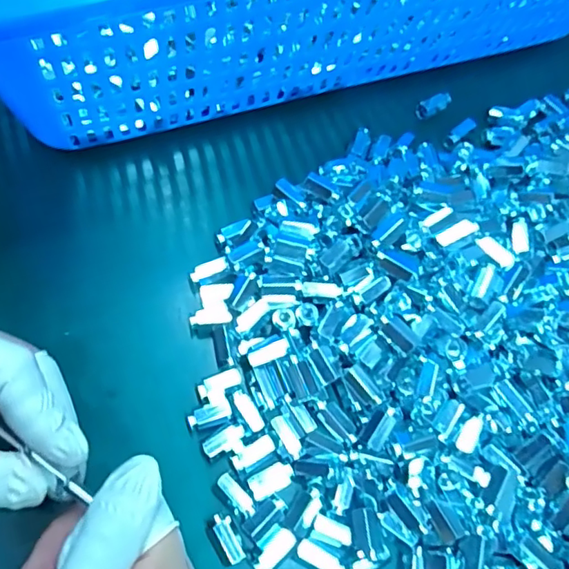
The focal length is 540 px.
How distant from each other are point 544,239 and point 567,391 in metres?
0.084

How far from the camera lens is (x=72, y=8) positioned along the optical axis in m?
0.191

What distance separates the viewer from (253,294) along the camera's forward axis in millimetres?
277

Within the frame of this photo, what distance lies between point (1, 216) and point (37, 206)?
2.2 cm

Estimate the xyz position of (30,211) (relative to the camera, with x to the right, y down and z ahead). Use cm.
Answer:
(-14.9, -4.3, 30.6)

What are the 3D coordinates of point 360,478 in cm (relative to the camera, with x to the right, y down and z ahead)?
(3.5, 9.1, 25.3)

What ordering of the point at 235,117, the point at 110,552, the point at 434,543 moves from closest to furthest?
the point at 110,552, the point at 434,543, the point at 235,117

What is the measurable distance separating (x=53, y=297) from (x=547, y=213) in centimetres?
27.2

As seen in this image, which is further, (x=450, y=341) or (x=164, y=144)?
(x=164, y=144)

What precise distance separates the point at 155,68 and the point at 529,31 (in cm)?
25.3

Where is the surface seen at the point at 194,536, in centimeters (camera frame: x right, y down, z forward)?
(-4.2, 11.7, 24.4)

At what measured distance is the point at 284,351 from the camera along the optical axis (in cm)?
26.4

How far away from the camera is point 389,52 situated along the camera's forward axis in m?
0.329

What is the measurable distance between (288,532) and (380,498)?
45mm

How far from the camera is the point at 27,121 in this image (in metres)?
0.277

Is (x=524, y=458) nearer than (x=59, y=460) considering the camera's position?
No

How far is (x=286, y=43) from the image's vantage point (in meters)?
0.283

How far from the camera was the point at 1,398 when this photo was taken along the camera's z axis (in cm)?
17.5

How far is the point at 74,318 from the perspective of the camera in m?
0.276

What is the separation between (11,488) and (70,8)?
0.563 feet

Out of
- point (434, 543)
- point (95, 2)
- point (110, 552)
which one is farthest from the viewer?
point (434, 543)

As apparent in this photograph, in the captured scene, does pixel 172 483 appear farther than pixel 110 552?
Yes

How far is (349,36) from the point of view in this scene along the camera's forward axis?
0.298 metres
